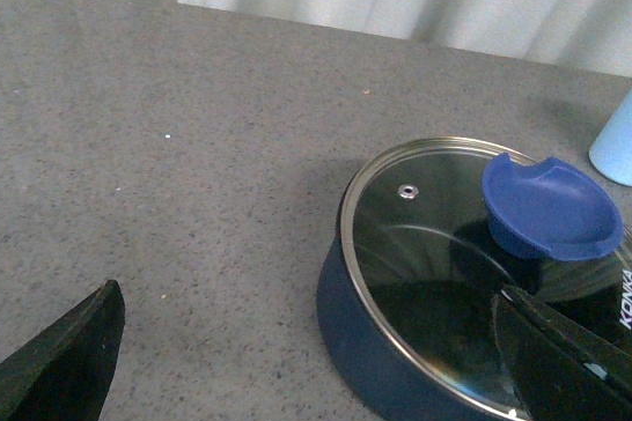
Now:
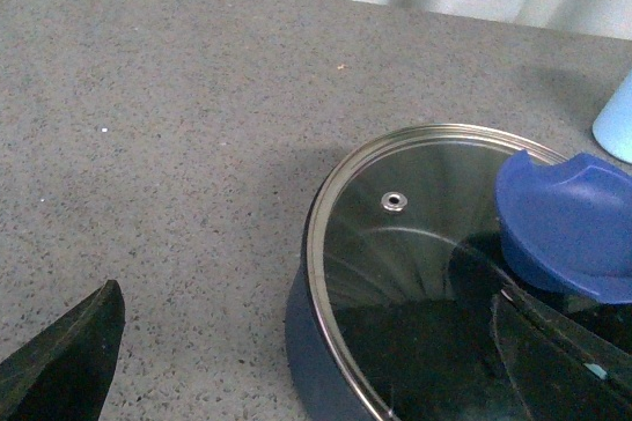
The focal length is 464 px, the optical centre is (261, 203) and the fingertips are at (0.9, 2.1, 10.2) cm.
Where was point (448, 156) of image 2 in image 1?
[451, 163]
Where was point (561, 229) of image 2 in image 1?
[533, 211]
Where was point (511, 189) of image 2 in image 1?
[493, 180]
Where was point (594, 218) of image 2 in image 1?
[558, 203]
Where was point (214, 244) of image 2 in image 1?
[258, 231]
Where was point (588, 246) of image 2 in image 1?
[552, 222]
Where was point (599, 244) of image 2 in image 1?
[560, 221]
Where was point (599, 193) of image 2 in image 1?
[562, 186]
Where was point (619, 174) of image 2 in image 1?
[579, 173]
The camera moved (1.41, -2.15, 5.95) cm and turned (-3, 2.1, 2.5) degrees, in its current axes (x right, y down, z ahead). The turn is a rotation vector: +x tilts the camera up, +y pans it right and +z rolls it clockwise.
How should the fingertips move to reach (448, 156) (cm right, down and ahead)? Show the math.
Match in image 1: (451, 163)
Lens distortion: small
Without the rotation = (451, 163) rotated by (3, -2.1, -2.5) degrees = (430, 131)
Disparity in y = 131 - 156 = -25 px
Pixels from centre = 131 - 203 = -72 px
Depth = (focal length * move down - pixels from centre * move ahead) / disparity = (464 * (-2.15) - (-72) * 5.95) / (-25) = (-997.6 - (-428.4)) / (-25) = -569.2 / (-25) = 22.8 cm
Right of the camera = (x - centre x) * depth / focal length = (448 - 261) * 22.8 / 464 = 9.2 cm
Down from the camera = (y - centre y) * depth / focal length = (156 - 203) * 22.8 / 464 = -2.3 cm
Offset = (right, down, depth) - fingertips = (9.2, -2.3, 22.8) - (0.9, 2.1, 10.2) = (8.3, -4.4, 12.6) cm
Would the fingertips close on that exact spot? no
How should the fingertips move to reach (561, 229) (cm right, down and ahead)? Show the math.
Match in image 1: (533, 211)
Lens distortion: small
Without the rotation = (533, 211) rotated by (3, -2.1, -2.5) degrees = (510, 176)
Disparity in y = 176 - 229 = -53 px
Pixels from centre = 176 - 203 = -27 px
Depth = (focal length * move down - pixels from centre * move ahead) / disparity = (464 * (-2.15) - (-27) * 5.95) / (-53) = (-997.6 - (-160.65)) / (-53) = -836.95 / (-53) = 15.8 cm
Right of the camera = (x - centre x) * depth / focal length = (561 - 261) * 15.8 / 464 = 10.2 cm
Down from the camera = (y - centre y) * depth / focal length = (229 - 203) * 15.8 / 464 = 0.9 cm
Offset = (right, down, depth) - fingertips = (10.2, 0.9, 15.8) - (0.9, 2.1, 10.2) = (9.3, -1.2, 5.6) cm
Would the fingertips close on that exact spot? no
